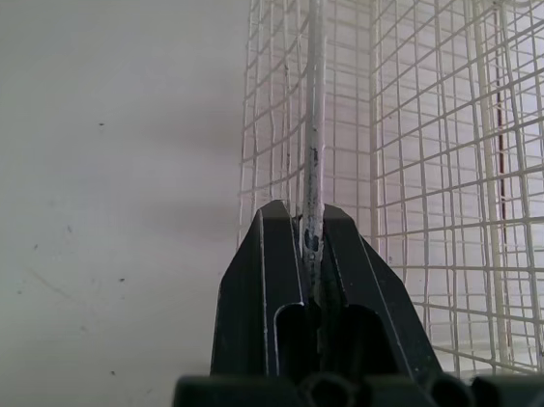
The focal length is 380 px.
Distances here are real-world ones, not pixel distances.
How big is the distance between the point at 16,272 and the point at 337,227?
0.442 feet

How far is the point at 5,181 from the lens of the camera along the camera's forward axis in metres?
0.148

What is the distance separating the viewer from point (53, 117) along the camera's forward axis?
0.517 feet

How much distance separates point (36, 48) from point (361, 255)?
16.7 cm

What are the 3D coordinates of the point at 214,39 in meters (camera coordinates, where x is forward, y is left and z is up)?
(0.188, 0.029, 0.083)

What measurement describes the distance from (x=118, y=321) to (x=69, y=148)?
0.076 m

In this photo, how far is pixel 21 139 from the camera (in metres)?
0.152

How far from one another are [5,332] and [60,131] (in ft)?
0.272

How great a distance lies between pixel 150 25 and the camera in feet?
0.584

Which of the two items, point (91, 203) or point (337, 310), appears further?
point (91, 203)

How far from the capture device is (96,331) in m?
0.152

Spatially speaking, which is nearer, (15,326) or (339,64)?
(15,326)

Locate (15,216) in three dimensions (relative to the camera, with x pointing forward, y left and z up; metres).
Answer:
(0.148, 0.103, -0.005)

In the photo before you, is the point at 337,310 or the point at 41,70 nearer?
the point at 337,310

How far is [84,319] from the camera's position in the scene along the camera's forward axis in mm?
151

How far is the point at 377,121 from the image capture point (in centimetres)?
21.3

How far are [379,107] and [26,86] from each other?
0.176m

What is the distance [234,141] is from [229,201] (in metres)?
0.030

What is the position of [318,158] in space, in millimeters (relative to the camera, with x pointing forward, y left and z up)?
(76, -9, 9)

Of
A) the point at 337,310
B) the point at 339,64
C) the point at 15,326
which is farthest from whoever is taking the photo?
the point at 339,64

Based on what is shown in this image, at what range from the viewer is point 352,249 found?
0.072 metres

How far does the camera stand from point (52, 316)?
14.7 cm

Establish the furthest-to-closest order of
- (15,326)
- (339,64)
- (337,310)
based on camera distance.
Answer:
(339,64) → (15,326) → (337,310)
